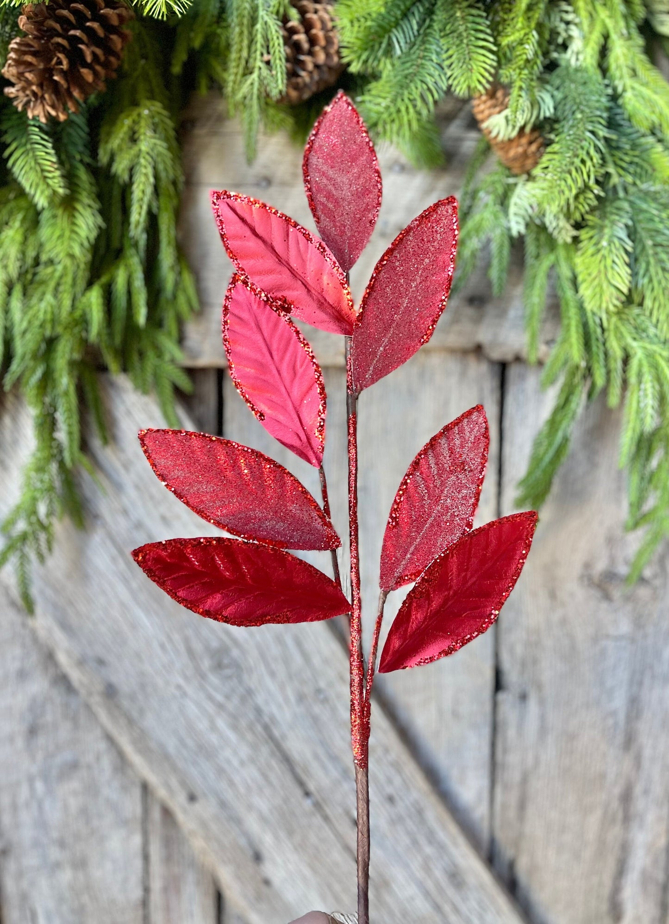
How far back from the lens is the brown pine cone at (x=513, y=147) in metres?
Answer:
I'd say 0.796 m.
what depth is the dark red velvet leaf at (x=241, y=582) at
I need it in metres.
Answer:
Roughly 0.565 m from the viewpoint.
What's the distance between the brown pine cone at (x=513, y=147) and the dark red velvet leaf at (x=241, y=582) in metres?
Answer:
About 0.436 m, straight-line.
